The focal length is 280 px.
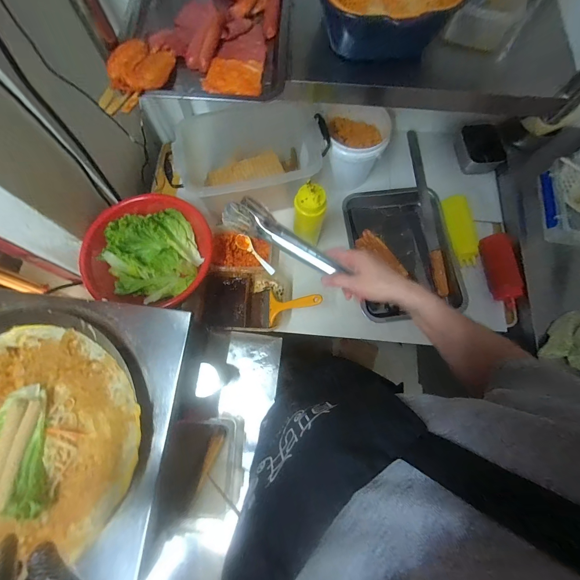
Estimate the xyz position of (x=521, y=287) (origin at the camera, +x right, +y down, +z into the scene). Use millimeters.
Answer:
(560, -7, 700)

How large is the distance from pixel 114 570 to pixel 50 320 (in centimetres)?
38.8

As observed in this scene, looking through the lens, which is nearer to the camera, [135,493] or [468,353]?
[468,353]

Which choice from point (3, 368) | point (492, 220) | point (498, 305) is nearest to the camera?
point (3, 368)

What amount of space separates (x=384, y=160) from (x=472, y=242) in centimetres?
32.4

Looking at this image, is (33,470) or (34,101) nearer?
(33,470)

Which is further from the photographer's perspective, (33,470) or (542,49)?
(542,49)

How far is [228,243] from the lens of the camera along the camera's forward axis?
0.728 meters

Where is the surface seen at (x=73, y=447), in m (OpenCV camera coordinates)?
(-0.325, 0.236, 0.418)

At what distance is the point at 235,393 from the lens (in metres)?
0.648

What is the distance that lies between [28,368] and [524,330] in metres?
1.008

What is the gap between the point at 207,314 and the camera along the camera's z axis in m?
0.693

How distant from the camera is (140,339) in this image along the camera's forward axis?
19.56 inches

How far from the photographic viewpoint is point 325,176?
2.526 ft

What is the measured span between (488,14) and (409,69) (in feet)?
0.484

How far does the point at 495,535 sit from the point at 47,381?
0.573 m

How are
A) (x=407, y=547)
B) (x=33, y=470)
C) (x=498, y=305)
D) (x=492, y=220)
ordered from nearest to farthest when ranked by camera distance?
(x=407, y=547) → (x=33, y=470) → (x=498, y=305) → (x=492, y=220)

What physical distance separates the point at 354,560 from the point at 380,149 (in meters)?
0.743

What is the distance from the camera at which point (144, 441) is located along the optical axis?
446mm

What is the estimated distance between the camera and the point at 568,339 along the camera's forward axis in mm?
649

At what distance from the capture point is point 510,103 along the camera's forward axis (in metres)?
0.751

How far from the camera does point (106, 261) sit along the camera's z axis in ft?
2.183

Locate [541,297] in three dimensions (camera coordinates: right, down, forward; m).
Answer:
(0.712, 0.021, 0.821)
